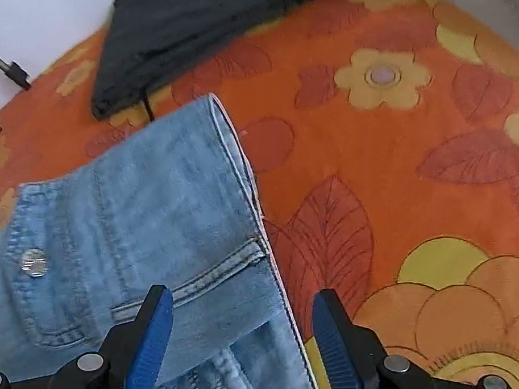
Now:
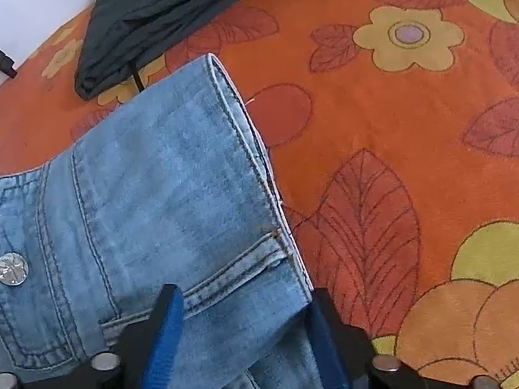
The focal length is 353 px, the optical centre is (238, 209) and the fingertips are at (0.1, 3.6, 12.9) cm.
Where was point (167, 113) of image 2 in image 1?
[175, 142]
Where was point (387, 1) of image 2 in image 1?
[367, 45]
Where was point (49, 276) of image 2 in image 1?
[69, 269]
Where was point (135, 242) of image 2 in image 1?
[144, 243]
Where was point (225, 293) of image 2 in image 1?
[217, 283]
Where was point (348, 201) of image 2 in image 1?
[316, 217]
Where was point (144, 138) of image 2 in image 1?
[156, 160]
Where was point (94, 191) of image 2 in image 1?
[113, 200]
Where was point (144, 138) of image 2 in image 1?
[156, 161]
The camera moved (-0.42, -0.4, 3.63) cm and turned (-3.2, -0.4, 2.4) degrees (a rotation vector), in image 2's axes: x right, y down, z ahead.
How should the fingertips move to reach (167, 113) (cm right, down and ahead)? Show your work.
In image 1: (175, 142)
Lens distortion: too large to triangulate
Estimated depth ≈ 14.3 cm
Right of the camera ≈ -3.0 cm
Down from the camera ≈ -4.1 cm
From the fingertips = (right, down, depth) − fingertips = (-3.0, -4.1, 14.3) − (0.1, 3.6, 12.9) = (-3.1, -7.7, 1.4) cm
If I closed now, would that point be between the fingertips? no
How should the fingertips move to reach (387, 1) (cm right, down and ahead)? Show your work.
In image 1: (367, 45)
Lens distortion: too large to triangulate
Estimated depth ≈ 18.5 cm
Right of the camera ≈ 9.7 cm
Down from the camera ≈ -13.5 cm
From the fingertips = (right, down, depth) − fingertips = (9.7, -13.5, 18.5) − (0.1, 3.6, 12.9) = (9.6, -17.1, 5.6) cm
If I closed now, would that point be between the fingertips? no
